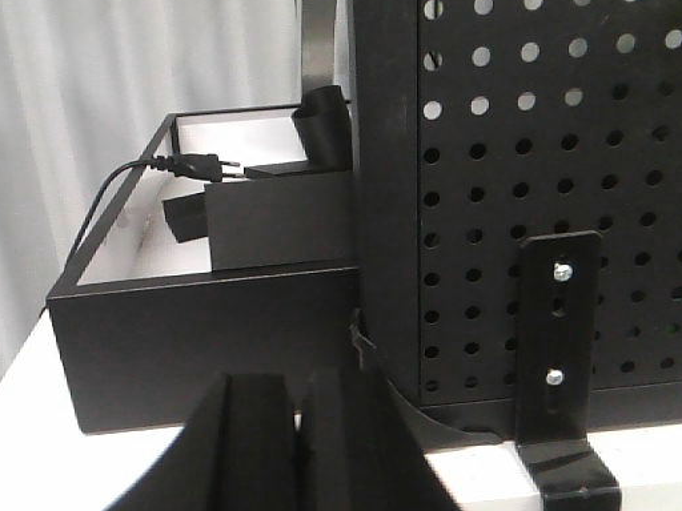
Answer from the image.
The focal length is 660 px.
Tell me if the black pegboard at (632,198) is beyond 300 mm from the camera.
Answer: No.
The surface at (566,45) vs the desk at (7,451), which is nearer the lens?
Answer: surface at (566,45)
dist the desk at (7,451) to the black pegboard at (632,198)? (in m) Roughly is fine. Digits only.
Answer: 0.28
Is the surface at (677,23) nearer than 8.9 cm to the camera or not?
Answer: No.
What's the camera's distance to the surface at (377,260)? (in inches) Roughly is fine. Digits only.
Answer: 9
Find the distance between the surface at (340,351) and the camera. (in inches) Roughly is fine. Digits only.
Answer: 11
